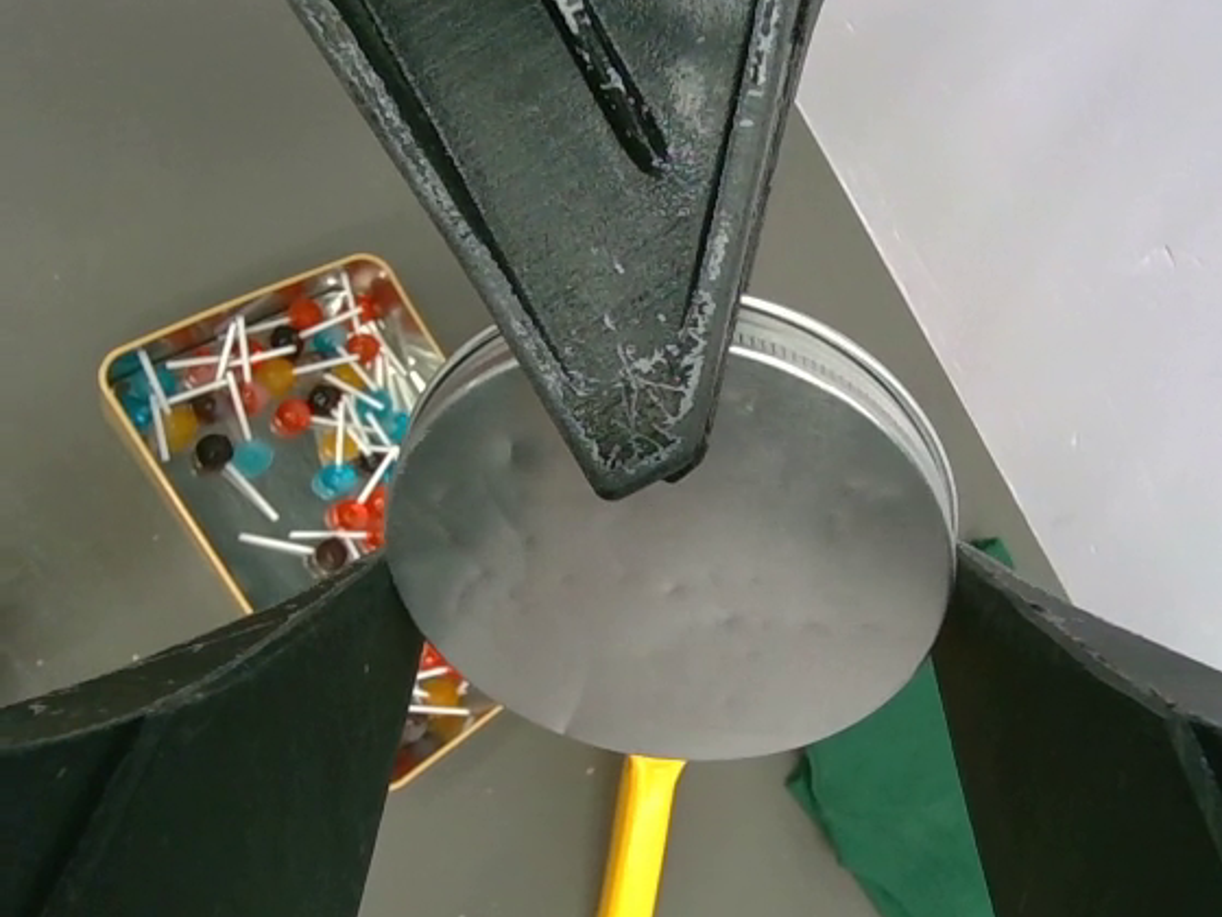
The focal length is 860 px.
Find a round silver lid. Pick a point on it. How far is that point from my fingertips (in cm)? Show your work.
Where the fingertips would meet: at (676, 558), depth ≈ 14.9 cm
Round silver lid: at (745, 608), depth ≈ 12.0 cm
Ahead = object depth - fingertip depth = 12.0 - 14.9 = -2.9 cm
Right of the fingertips ≈ 1.0 cm
Down from the fingertips ≈ 0.3 cm
Distance = sqrt(ahead^2 + right^2 + down^2) = sqrt((-2.9)^2 + 1.0^2 + 0.3^2) = 3.1 cm
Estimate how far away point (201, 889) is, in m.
0.078
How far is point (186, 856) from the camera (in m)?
0.075
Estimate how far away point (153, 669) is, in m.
0.087
